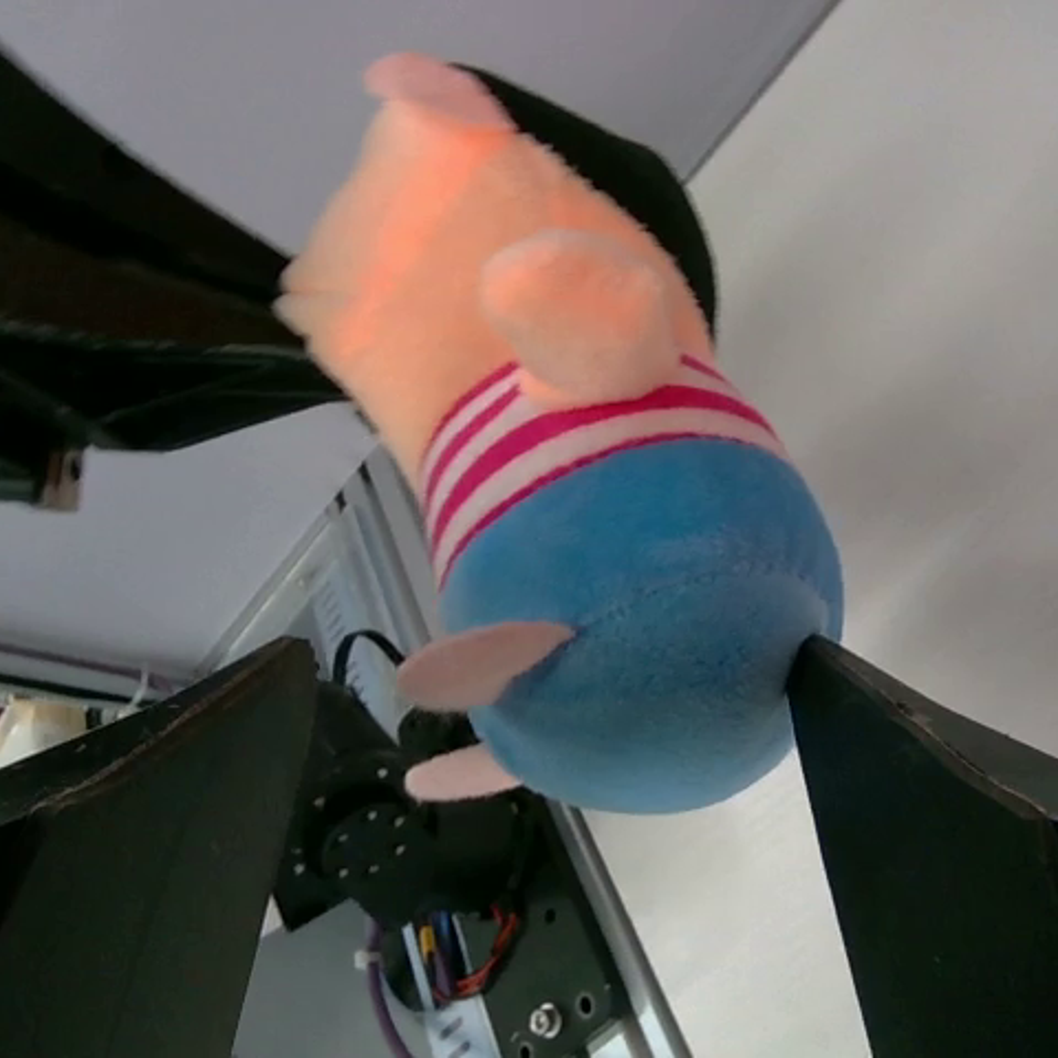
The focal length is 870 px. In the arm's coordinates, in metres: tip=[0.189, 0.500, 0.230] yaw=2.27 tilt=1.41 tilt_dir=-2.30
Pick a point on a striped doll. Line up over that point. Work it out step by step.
Striped doll: at (501, 285)
Spot straight below the gripper: (551, 653)
Error right in the image ≈ 0.022 m (measured in the arm's xy plane; from this camera angle, the point appears left of the landing spot)
Error up in the image ≈ 0.043 m
Image right, in the arm's axes = (cos(yaw), sin(yaw)) = (cos(2.27), sin(2.27)) = (-0.644, 0.765)
Image up, in the arm's axes = (-sin(yaw), cos(yaw)) = (-0.765, -0.644)
Move = error right * image right + error up * image up = 0.022 * (-0.644, 0.765) + 0.043 * (-0.765, -0.644) = (-0.047, -0.011) m
New position = tip + move = (0.189, 0.500) + (-0.047, -0.011) = (0.142, 0.489) m
Distance to move = sqrt((-0.047)^2 + (-0.011)^2) = 0.048 m
Lined up already (within 0.02 m)? 0.048 >= 0.02, so no
